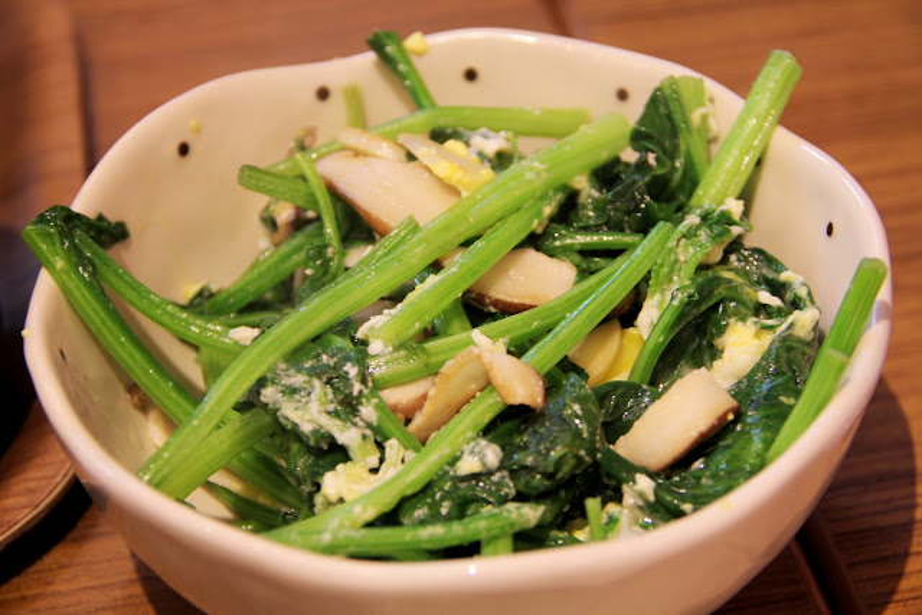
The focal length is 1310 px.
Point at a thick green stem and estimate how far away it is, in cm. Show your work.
Position in the image: (394, 270)
Edge pixels: (147, 464), (623, 118)
Size in the image = √((623 − 147)² + (464 − 118)²) = 588 px
True size ≈ 9.0 cm
Depth = focal length × true size / size in the image = 1310 × 9.0 / 588 = 20.1 cm
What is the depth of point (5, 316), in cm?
23.9
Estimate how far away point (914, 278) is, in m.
0.25
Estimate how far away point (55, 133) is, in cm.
27.7
